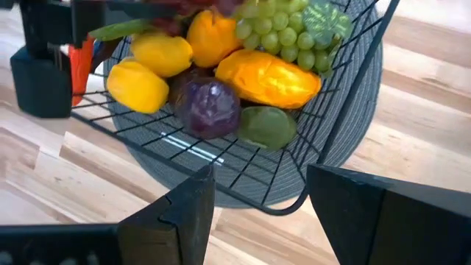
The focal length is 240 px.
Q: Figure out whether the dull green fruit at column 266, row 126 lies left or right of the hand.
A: Right
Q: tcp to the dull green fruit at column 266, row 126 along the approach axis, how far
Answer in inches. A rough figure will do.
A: 6 inches
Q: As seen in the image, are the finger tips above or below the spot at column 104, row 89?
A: Below
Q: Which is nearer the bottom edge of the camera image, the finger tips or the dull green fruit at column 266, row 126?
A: The finger tips
